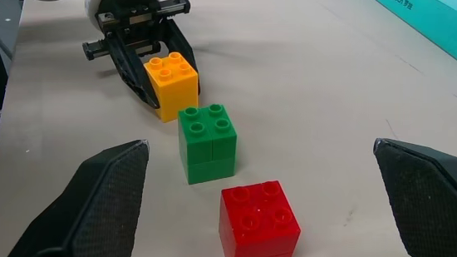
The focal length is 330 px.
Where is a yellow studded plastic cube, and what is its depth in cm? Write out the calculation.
Position in the image: (173, 76)
Edges: (155, 90), (197, 80)
Apparent span = sqrt((197 - 155)**2 + (90 - 80)**2) = 43 px
Real span ~ 3.0 cm
Depth = focal length * real span / apparent span = 330 * 3.0 / 43 = 23.0 cm
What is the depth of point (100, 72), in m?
0.29
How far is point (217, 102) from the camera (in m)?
0.27
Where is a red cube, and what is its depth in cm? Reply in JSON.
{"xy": [257, 224], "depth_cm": 14.2}
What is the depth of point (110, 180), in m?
0.07
